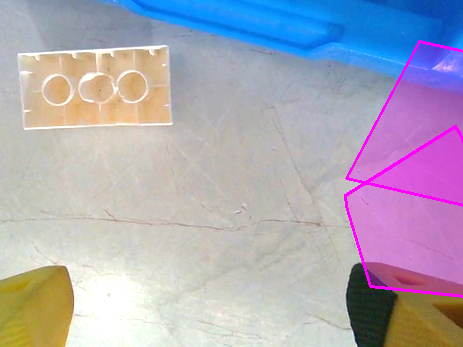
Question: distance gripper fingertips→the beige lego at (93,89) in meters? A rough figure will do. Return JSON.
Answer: {"value_m": 0.10}

